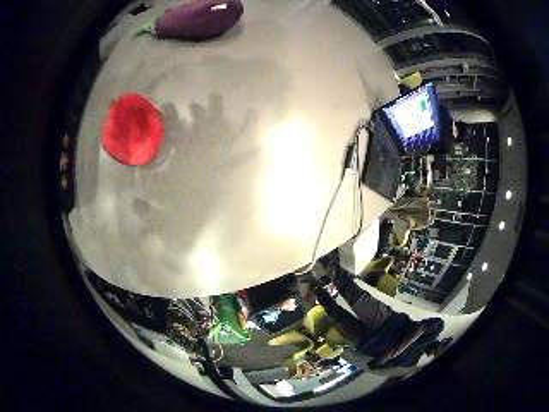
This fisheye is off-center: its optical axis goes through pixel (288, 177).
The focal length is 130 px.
**Question:** How far does the camera sit from pixel (x=385, y=258) in inches?
**Answer:** about 69.2 inches

**Question:** How far does the camera sit from pixel (x=259, y=136) in inches?
**Answer:** about 7.4 inches

**Question:** How far does the camera sit from pixel (x=335, y=225) in inches?
**Answer:** about 11.5 inches

**Question:** How far does the camera sit from pixel (x=254, y=146) in inches?
**Answer:** about 7.3 inches

**Question:** How far does the camera sit from pixel (x=349, y=258) in inches?
**Answer:** about 43.2 inches

**Question:** How far does the camera sit from pixel (x=242, y=198) in inches?
**Answer:** about 7.1 inches

**Question:** If you measured straight from pixel (x=230, y=212) to pixel (x=259, y=136) with a ruler, what would you get in inches?
**Answer:** about 4.7 inches

**Question:** Looking at this photo, what's the depth of pixel (x=230, y=212) in inches?
**Answer:** about 6.7 inches

